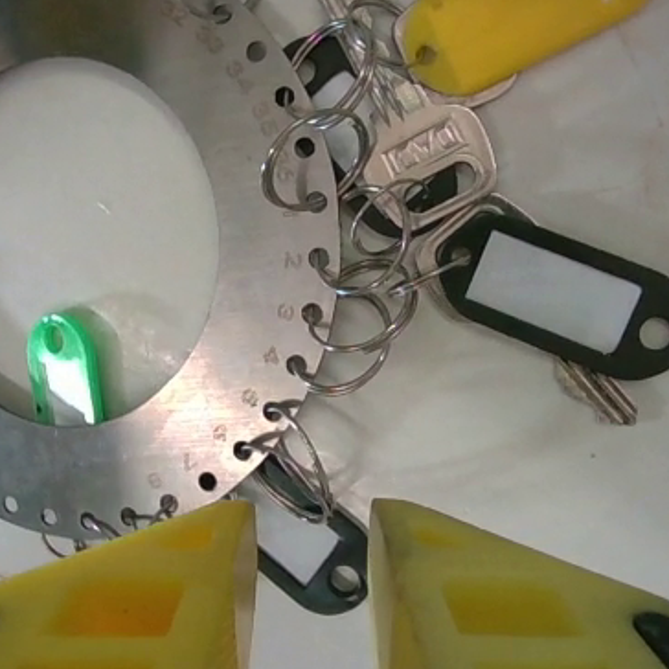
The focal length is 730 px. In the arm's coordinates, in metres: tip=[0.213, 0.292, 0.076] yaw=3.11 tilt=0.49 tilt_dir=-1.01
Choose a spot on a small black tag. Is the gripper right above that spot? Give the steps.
Small black tag: pixel (317, 557)
Going straight down, the gripper lands at: (394, 419)
Gap right in the picture ≈ -0.016 m
Gap up in the picture ≈ -0.033 m
Picture right, in the arm's axes = (cos(yaw), sin(yaw)) = (cos(3.11), sin(3.11)) = (-1.000, 0.032)
Picture up, in the arm's axes = (-sin(yaw), cos(yaw)) = (-0.032, -1.000)
Move = gap right × picture right + gap up × picture up = -0.016 × (-1.000, 0.032) + (-0.033) × (-0.032, -1.000) = (0.017, 0.032) m
Goal = tip + move = (0.213, 0.292) + (0.017, 0.032) = (0.230, 0.324) m
Length of the move = √(0.017² + 0.032²) = 0.036 m
Lined up (within 0.02 m)? 0.036 ≥ 0.02, so no
